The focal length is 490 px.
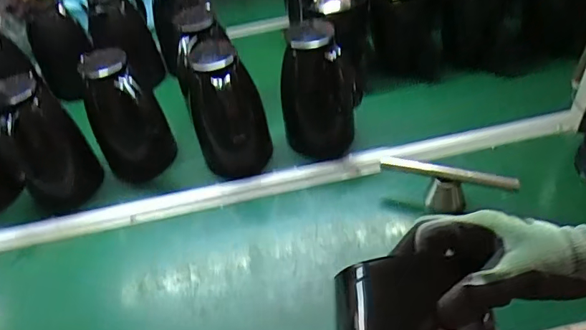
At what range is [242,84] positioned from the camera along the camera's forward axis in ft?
2.596

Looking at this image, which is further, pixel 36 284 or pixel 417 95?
pixel 417 95

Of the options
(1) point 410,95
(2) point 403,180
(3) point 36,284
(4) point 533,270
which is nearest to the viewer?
(4) point 533,270

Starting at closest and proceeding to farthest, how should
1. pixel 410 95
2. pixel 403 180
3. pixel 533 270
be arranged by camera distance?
pixel 533 270 < pixel 403 180 < pixel 410 95

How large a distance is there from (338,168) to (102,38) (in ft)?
2.034

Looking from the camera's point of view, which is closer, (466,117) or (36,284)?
(36,284)

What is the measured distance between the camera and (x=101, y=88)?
0.796 m

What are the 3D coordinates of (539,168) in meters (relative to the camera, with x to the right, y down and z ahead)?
(0.415, 0.005, 0.825)

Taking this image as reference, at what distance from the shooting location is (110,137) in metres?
0.878

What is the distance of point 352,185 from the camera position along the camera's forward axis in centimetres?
83.5

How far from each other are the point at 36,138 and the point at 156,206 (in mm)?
218

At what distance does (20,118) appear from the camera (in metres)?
0.754

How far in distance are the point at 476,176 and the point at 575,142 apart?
23.8cm

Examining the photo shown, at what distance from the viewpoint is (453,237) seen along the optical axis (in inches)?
14.50

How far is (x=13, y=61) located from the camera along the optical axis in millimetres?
1011

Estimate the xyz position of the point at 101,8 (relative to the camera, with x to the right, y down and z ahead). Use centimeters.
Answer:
(-38.8, -31.7, 99.3)

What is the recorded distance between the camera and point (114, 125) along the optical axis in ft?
2.832

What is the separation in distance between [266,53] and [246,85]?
0.903 feet

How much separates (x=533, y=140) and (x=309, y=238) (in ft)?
1.415

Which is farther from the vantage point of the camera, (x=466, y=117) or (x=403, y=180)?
(x=466, y=117)

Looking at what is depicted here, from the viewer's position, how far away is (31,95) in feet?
2.588

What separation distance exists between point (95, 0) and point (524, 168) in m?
0.868

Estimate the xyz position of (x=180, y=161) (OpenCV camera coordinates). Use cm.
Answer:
(-21.9, -0.8, 95.8)
